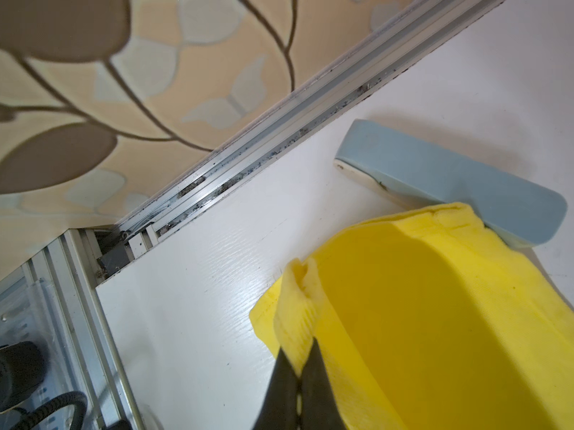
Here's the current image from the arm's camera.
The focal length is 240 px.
Q1. I want the depth gap: how far behind the point at (168,36) is the point at (154,333) (m)? Digits only.
A1. 0.10

Q2. Tell me the distance between the camera and the point at (145,37). [m] Digits only.
A2. 0.17

Q3. Where along the depth axis is the point at (441,183), counting from the camera (m)? Digits only.
A3. 0.16

Q4. How far into the scene is the point at (57,344), counting from the camera (m)? Digits only.
A4. 0.30

Q5. From this vantage point, how far off is the point at (476,19) (m)? Digits only.
A5. 0.21

Q6. In this picture, how far from the camera is the point at (305,60) (m)? Digits only.
A6. 0.26

